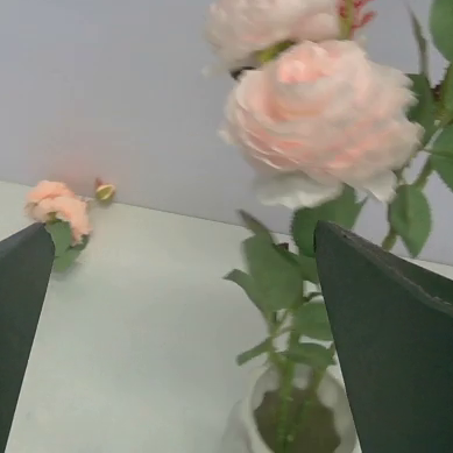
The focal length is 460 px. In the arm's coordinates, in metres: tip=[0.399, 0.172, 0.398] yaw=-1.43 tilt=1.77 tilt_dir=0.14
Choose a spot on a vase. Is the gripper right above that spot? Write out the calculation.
Vase: pixel (260, 386)
Where the gripper would land: below the picture
Error right in the picture ~ 0.046 m
Error up in the picture ~ 0.023 m
Picture right, in the arm's axes = (cos(yaw), sin(yaw)) = (cos(-1.43), sin(-1.43)) = (0.140, -0.990)
Picture up, in the arm's axes = (-sin(yaw), cos(yaw)) = (0.990, 0.140)
Move = error right * picture right + error up * picture up = 0.046 * (0.140, -0.990) + 0.023 * (0.990, 0.140) = (0.029, -0.042) m
New position = tip + move = (0.399, 0.172) + (0.029, -0.042) = (0.428, 0.130) m
Distance to move = sqrt(0.029**2 + (-0.042)**2) = 0.051 m
Lined up (within 0.02 m)? 0.051 >= 0.02, so no
